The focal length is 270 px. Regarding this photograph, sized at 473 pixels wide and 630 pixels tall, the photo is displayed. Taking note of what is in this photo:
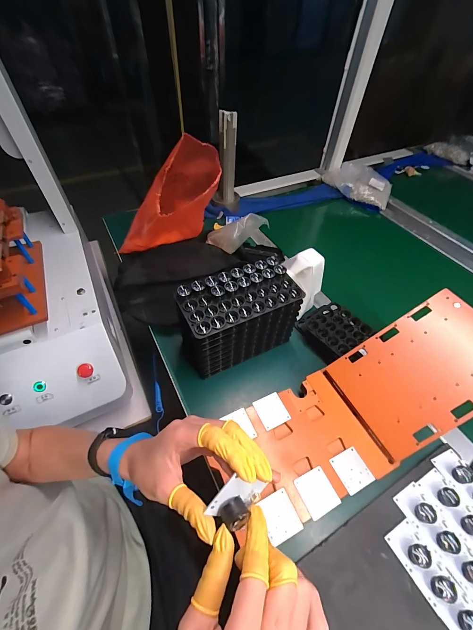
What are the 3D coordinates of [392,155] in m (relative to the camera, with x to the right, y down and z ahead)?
(0.659, -0.671, 1.137)

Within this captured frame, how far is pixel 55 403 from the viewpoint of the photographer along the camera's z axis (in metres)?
0.554

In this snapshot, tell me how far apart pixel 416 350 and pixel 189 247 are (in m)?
0.497

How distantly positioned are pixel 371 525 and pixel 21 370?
2.151 ft

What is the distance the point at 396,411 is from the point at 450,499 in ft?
0.426

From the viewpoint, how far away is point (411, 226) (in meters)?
0.820

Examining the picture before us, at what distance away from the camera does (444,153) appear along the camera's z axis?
1133 millimetres

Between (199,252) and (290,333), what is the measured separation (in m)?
0.291

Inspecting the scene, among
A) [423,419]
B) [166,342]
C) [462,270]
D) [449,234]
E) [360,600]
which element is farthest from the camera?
[449,234]

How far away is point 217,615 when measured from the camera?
18.6cm

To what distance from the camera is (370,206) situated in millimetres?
880

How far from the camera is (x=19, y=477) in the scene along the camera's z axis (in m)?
0.363

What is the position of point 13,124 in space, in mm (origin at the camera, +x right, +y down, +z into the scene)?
(-477, -408, 579)

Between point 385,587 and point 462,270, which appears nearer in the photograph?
point 385,587

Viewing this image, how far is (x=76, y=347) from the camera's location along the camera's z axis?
56.7cm

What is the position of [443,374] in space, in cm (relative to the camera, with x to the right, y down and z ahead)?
(30.0, 8.6, 39.3)

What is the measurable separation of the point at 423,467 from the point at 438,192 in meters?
1.089

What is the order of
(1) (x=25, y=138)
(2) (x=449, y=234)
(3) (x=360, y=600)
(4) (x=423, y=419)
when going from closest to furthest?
1. (3) (x=360, y=600)
2. (4) (x=423, y=419)
3. (1) (x=25, y=138)
4. (2) (x=449, y=234)

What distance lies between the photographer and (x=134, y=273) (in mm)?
617

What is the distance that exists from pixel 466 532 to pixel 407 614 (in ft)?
0.428

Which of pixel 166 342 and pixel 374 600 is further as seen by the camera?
pixel 166 342

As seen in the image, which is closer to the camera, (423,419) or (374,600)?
(374,600)

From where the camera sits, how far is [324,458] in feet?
1.273
